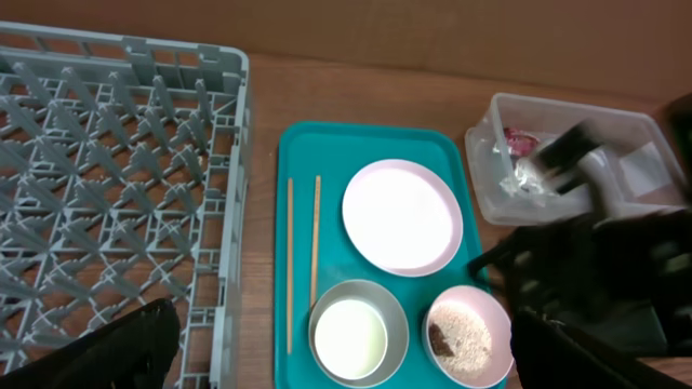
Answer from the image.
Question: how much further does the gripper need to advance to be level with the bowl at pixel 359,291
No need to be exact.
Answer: 0.28 metres.

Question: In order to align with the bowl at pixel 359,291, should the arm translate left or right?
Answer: Right.

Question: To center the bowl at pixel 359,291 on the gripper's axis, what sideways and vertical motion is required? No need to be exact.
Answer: 0.02 metres to the right / 0.23 metres down.

